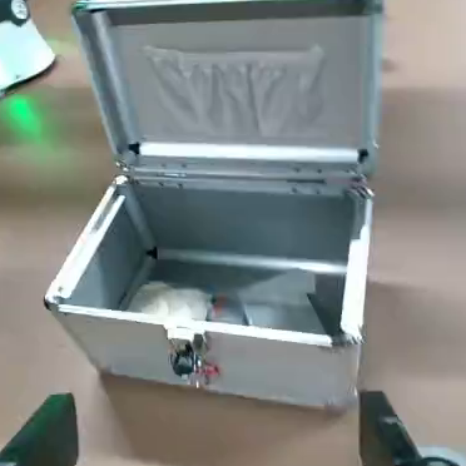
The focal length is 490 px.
What is the separation between the fingertips and the medical kit @ [221, 301]? (in inches) Just the number.
13.6

